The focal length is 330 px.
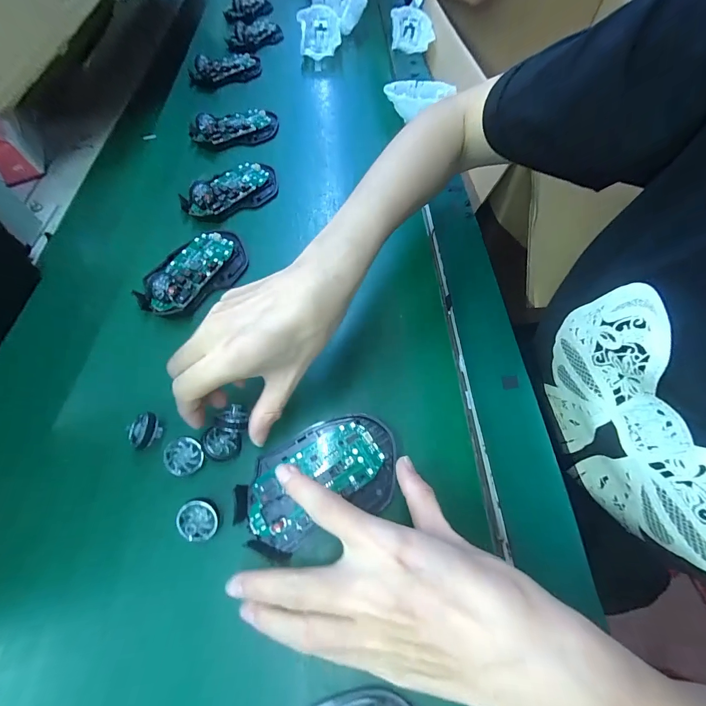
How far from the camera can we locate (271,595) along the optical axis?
0.565ft

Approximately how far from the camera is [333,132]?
0.494 meters

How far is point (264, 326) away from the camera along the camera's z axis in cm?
19.2

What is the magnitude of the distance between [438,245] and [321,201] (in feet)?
0.474

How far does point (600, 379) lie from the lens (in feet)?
0.697

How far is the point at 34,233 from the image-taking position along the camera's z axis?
0.334 m

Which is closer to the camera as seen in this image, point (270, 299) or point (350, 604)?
point (350, 604)

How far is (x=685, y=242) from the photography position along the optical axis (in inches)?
6.74

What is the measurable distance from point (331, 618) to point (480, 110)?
0.347 meters

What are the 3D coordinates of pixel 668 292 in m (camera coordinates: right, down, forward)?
(0.169, -0.032, 0.177)

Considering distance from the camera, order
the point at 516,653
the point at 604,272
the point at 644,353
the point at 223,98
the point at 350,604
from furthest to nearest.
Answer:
1. the point at 223,98
2. the point at 604,272
3. the point at 644,353
4. the point at 350,604
5. the point at 516,653

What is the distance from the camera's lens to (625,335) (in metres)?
0.194

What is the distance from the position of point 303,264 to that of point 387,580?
17.8 cm

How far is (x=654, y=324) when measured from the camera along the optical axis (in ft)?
0.597

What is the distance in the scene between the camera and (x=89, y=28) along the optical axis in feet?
1.232

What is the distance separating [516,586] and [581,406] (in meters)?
0.140

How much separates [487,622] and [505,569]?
0.025 meters

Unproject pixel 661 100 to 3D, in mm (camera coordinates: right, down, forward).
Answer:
(156, -127, 167)

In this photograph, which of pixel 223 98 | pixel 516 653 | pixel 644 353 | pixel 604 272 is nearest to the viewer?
pixel 516 653

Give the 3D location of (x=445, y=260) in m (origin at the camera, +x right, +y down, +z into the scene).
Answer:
(0.096, -0.097, 0.344)

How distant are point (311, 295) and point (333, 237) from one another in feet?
0.162

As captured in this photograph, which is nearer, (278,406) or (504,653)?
(504,653)

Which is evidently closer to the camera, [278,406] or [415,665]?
[415,665]
